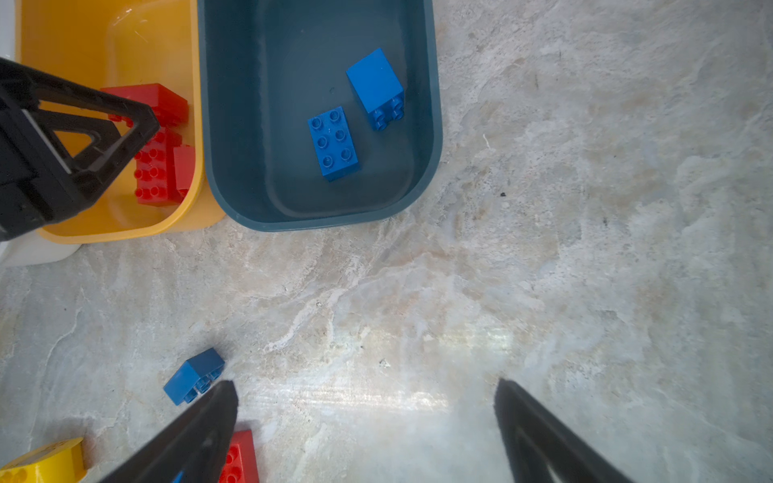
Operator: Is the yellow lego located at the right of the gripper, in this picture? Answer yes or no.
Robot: no
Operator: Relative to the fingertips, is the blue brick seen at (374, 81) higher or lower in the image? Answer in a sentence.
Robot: The blue brick seen at (374, 81) is higher in the image.
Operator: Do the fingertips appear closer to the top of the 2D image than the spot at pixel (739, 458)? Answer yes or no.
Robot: Yes.
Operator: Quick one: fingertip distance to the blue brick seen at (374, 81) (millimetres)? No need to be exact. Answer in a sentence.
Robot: Right now, the blue brick seen at (374, 81) is 201 millimeters from the gripper tips.
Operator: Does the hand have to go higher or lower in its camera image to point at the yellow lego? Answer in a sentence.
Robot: In the wrist camera frame, the gripper points at the yellow lego by going down.
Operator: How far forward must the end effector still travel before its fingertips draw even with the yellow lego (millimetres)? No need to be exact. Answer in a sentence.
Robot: Moving straight along its axis, the tool tip reaches the level of the yellow lego after 72 millimeters.
